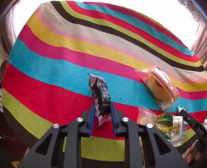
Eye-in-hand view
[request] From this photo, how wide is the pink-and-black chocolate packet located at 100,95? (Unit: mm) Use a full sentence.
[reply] The estimated width of the pink-and-black chocolate packet located at 100,95 is 25 millimeters.
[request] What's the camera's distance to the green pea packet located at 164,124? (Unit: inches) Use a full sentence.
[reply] The estimated depth of the green pea packet located at 164,124 from the camera is 3.8 inches.
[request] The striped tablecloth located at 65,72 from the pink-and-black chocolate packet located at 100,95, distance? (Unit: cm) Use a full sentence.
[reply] The direct distance between the striped tablecloth located at 65,72 and the pink-and-black chocolate packet located at 100,95 works out to 10.2 centimeters.
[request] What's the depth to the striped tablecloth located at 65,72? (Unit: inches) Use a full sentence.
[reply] The striped tablecloth located at 65,72 sits 6.3 inches from the camera.
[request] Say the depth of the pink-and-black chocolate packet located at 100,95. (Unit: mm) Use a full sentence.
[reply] The camera is separated from the pink-and-black chocolate packet located at 100,95 by 112 millimeters.
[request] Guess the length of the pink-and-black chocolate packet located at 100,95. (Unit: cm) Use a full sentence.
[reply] Taking its longest dimension, the pink-and-black chocolate packet located at 100,95 measures about 7.5 centimeters.
